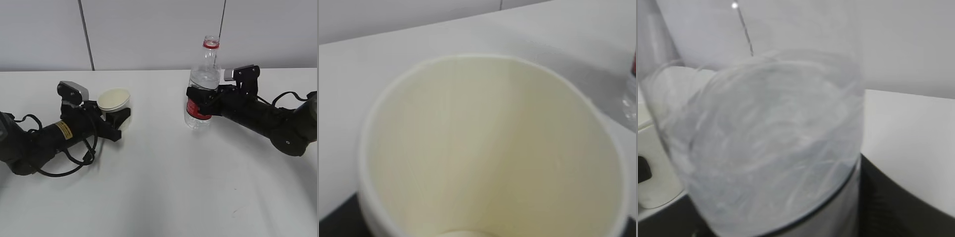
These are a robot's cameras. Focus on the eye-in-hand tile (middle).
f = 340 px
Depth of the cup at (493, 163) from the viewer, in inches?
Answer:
Approximately 5.4 inches
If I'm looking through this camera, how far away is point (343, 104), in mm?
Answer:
Approximately 234 millimetres
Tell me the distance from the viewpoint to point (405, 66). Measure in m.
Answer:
Approximately 0.287 metres
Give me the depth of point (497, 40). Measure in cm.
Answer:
Approximately 35.6 centimetres
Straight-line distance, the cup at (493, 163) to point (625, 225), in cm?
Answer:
Approximately 6.4 centimetres
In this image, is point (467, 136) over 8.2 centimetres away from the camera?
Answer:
Yep
